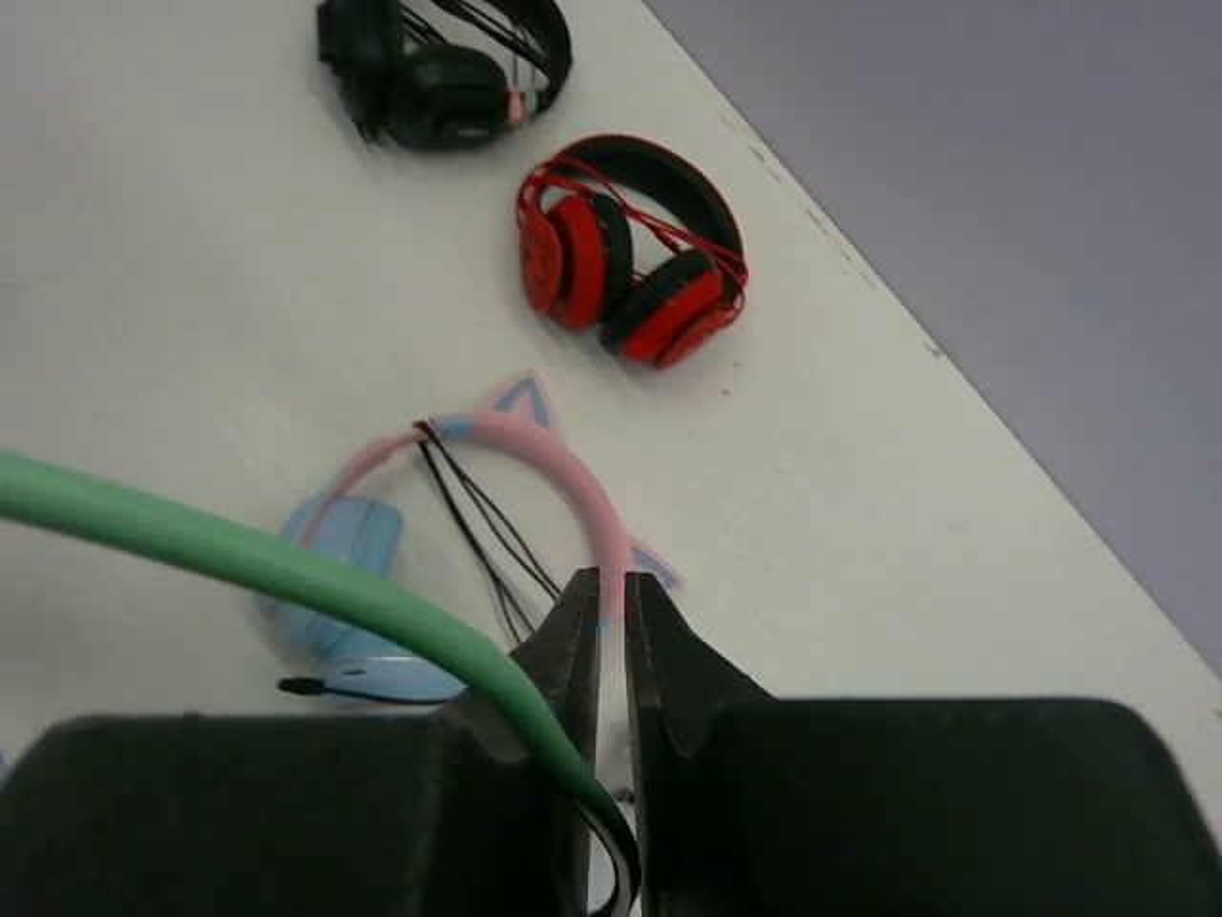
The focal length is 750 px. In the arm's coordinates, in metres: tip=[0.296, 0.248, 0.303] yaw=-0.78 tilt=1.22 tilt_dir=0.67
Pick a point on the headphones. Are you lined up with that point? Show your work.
Headphones: at (655, 316)
Spot straight below the gripper: (434, 687)
Offset right in the image ~ 0.110 m
Offset up in the image ~ 0.223 m
Image right, in the arm's axes = (cos(yaw), sin(yaw)) = (cos(-0.78), sin(-0.78)) = (0.711, -0.703)
Image up, in the arm's axes = (-sin(yaw), cos(yaw)) = (0.703, 0.711)
Move = offset right * image right + offset up * image up = 0.110 * (0.711, -0.703) + 0.223 * (0.703, 0.711) = (0.235, 0.081) m
New position = tip + move = (0.296, 0.248) + (0.235, 0.081) = (0.531, 0.329) m
Length of the move = sqrt(0.235**2 + 0.081**2) = 0.249 m
Lined up (within 0.02 m)? 0.249 >= 0.02, so no
